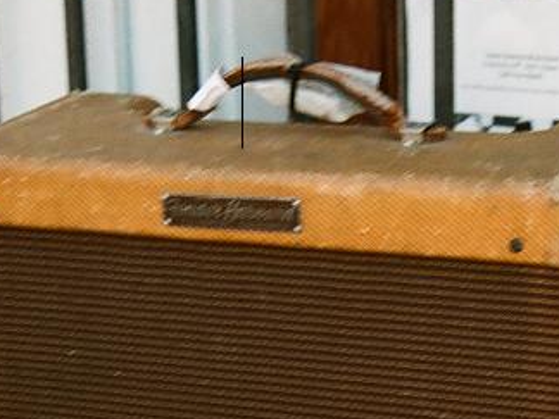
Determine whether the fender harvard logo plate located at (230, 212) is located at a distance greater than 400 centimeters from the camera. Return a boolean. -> false
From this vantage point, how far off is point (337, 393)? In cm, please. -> Approximately 186.9 centimeters.
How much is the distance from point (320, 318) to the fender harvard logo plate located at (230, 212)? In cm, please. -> Somewhere around 9.2 centimeters.
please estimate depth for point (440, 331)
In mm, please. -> The camera is 1833 millimeters from point (440, 331).
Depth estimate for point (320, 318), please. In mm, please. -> The depth is 1859 millimeters.
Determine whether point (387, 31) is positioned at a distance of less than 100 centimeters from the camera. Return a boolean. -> false
